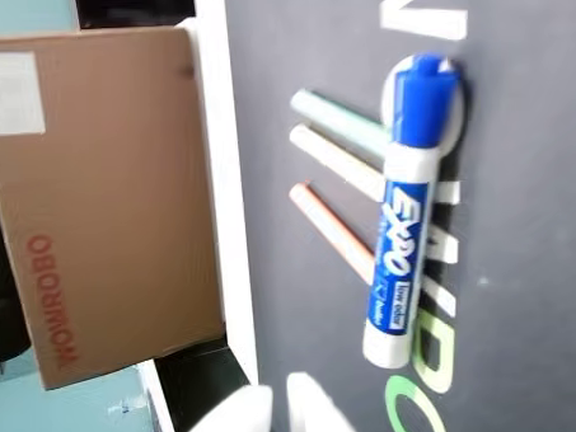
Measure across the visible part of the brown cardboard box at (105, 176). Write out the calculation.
Physical size ≈ 36.4 cm
Edges: (72, 33), (147, 359)
Apparent size = sqrt((147 - 72)^2 + (359 - 33)^2) = 335 px
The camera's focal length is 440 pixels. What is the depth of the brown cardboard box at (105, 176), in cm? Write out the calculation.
Depth = focal length * physical size / apparent size = 440 * 36.4 / 335 = 47.8 cm
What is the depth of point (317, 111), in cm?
20.8
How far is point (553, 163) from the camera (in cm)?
11.5
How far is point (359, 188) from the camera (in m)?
0.198
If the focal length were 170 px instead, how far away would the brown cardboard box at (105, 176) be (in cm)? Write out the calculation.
Depth = focal length * physical size / apparent size = 170 * 36.4 / 335 = 18.5 cm
